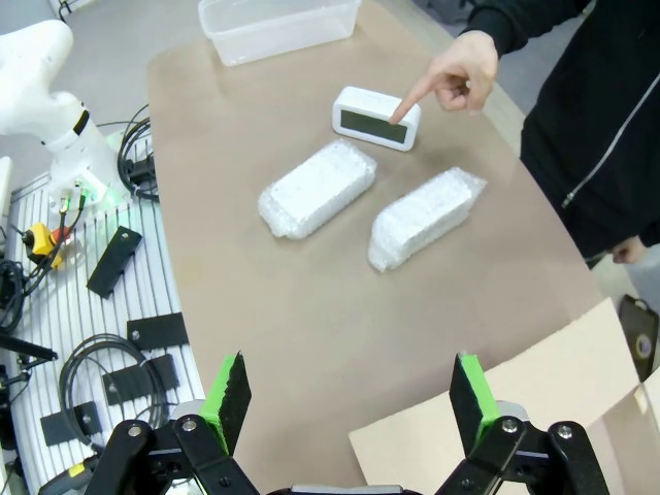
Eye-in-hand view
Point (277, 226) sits 0.492 meters from the camera.
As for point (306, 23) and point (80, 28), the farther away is point (80, 28).
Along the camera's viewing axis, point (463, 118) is 0.624 meters out.
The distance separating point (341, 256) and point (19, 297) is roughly 0.680 meters.
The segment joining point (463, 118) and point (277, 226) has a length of 0.400 meters.
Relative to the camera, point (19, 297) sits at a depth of 0.589 meters.
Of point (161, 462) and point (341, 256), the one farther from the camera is point (341, 256).
